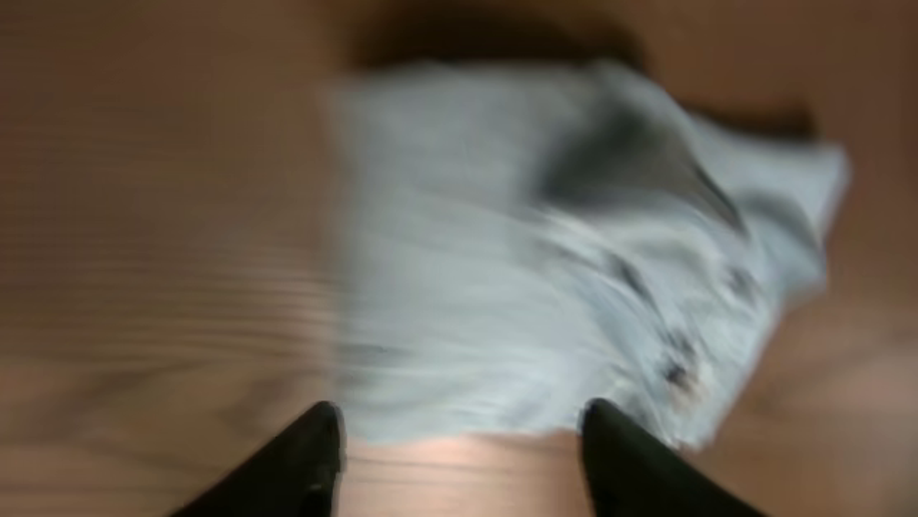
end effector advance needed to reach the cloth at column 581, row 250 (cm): 14.3
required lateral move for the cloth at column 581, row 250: right
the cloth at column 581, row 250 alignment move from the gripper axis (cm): right by 6.0, down by 2.8
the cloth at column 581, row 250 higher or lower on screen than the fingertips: higher
